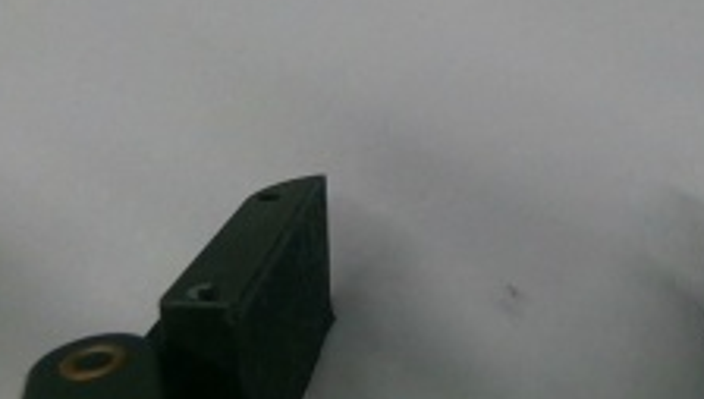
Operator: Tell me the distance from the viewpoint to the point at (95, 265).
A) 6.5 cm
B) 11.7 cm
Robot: B)
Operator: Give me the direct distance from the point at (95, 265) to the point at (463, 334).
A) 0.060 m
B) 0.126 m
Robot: A)
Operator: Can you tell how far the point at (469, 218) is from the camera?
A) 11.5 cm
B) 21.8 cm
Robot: A)
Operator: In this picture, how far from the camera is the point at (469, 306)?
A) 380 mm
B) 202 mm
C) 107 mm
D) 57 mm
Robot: C)
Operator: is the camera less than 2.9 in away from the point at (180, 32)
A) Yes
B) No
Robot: B)
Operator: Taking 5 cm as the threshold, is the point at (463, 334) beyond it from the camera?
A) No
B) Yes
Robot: B)
